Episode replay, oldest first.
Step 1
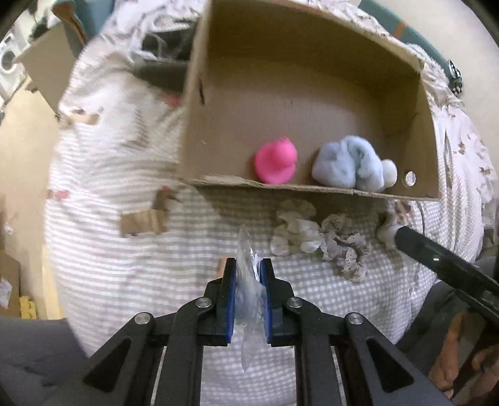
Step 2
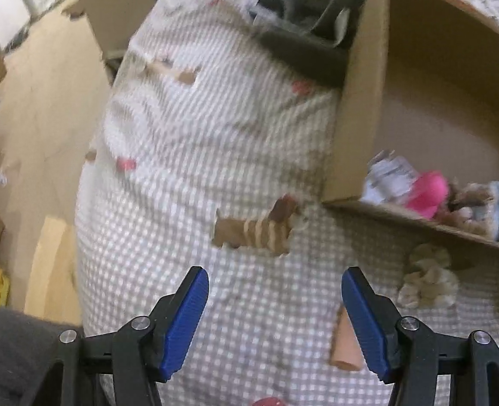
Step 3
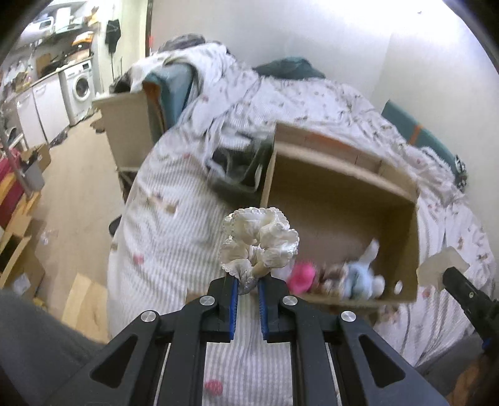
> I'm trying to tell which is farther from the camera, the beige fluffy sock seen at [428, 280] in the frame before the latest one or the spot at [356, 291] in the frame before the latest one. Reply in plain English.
Between the spot at [356, 291] in the frame before the latest one and the beige fluffy sock seen at [428, 280] in the frame before the latest one, the one that lies farther from the camera is the beige fluffy sock seen at [428, 280] in the frame before the latest one.
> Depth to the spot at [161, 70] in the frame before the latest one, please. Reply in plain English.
From the lens, the spot at [161, 70] in the frame before the latest one is about 26.1 cm away.
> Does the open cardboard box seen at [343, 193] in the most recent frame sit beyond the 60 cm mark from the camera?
no
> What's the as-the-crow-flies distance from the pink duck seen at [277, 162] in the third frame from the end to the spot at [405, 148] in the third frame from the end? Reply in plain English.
The pink duck seen at [277, 162] in the third frame from the end and the spot at [405, 148] in the third frame from the end sit about 20.1 cm from each other.
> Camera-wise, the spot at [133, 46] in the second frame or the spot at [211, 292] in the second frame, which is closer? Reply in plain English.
Comparing the spot at [133, 46] in the second frame and the spot at [211, 292] in the second frame, the smaller distance from the camera belongs to the spot at [211, 292] in the second frame.
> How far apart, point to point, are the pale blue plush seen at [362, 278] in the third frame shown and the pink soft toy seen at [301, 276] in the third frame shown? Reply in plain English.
Going straight from the pale blue plush seen at [362, 278] in the third frame shown to the pink soft toy seen at [301, 276] in the third frame shown covers 9.4 cm.
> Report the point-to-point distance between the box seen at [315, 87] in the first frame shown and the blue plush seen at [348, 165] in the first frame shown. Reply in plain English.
The distance of the box seen at [315, 87] in the first frame shown from the blue plush seen at [348, 165] in the first frame shown is about 13.2 cm.
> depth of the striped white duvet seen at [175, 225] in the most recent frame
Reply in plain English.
The distance between the lens and the striped white duvet seen at [175, 225] in the most recent frame is 32.7 cm.
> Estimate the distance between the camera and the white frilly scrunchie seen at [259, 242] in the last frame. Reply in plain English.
The depth at the white frilly scrunchie seen at [259, 242] in the last frame is 10.2 cm.
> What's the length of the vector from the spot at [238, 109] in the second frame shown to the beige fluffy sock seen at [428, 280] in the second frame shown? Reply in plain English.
The beige fluffy sock seen at [428, 280] in the second frame shown lies at a distance from the spot at [238, 109] in the second frame shown of about 22.5 cm.
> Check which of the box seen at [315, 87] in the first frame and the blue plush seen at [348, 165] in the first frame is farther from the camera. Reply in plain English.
Between the box seen at [315, 87] in the first frame and the blue plush seen at [348, 165] in the first frame, the greater distance from the camera belongs to the box.
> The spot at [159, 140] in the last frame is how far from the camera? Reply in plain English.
Measured from the camera, the spot at [159, 140] in the last frame is 45.2 cm away.
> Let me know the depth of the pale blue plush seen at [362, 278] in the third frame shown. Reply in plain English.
The pale blue plush seen at [362, 278] in the third frame shown lies at roughly 23.4 cm from the camera.
